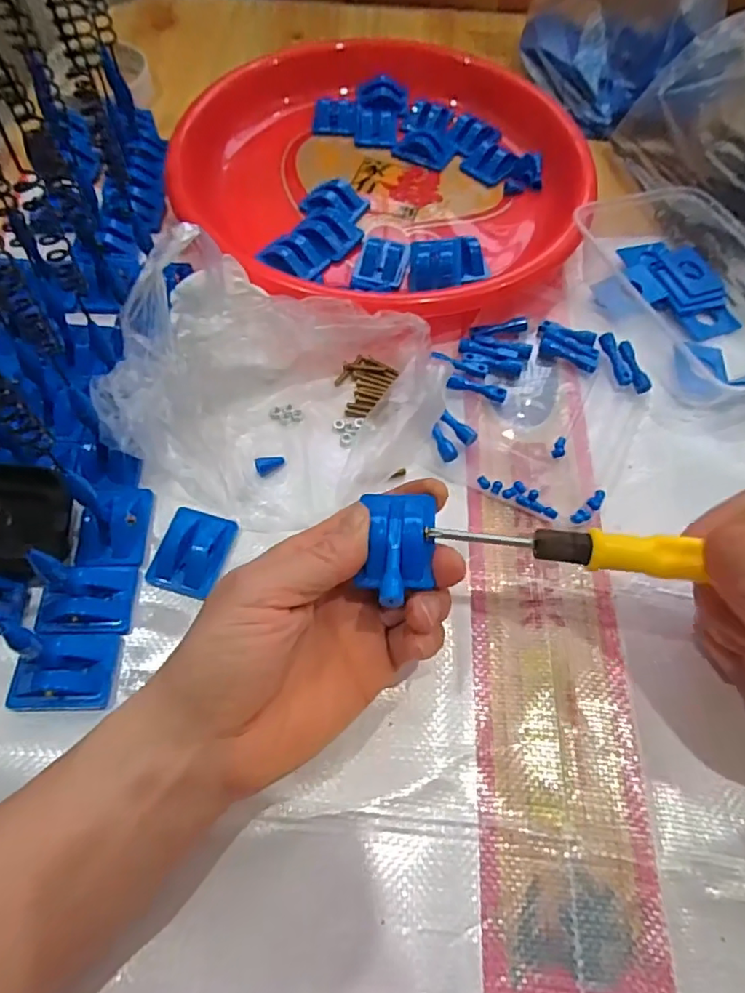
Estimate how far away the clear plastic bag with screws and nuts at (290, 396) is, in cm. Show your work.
Endpoints: (122, 311), (427, 438)
Real size ≈ 18.0 cm
Size in the image = sqrt((427 - 122)^2 + (438 - 311)^2) = 330 px
Focal length ≈ 570 px
Depth = focal length * real size / size in the image = 570 * 18.0 / 330 = 31.1 cm
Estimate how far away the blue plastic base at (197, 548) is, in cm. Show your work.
Endpoints: (210, 514), (175, 593)
Real size ≈ 4.5 cm
Size in the image = sqrt((210 - 175)^2 + (593 - 514)^2) = 86 px
Depth = focal length * real size / size in the image = 570 * 4.5 / 86 = 29.8 cm
